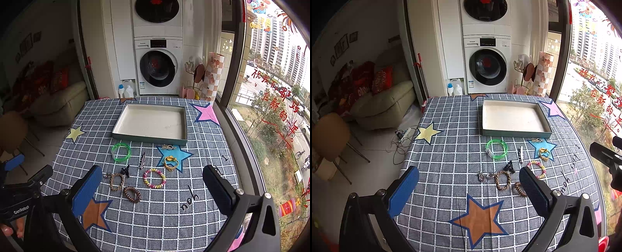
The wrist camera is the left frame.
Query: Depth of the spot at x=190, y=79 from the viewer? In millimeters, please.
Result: 1479 millimeters
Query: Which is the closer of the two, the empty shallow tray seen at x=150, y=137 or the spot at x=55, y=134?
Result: the empty shallow tray seen at x=150, y=137
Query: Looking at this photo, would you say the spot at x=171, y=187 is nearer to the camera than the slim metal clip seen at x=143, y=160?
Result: yes
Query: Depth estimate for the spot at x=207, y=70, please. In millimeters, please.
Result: 974 millimeters
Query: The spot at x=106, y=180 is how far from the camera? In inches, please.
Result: 13.7 inches
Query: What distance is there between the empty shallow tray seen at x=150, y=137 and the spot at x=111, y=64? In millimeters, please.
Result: 1189 millimeters
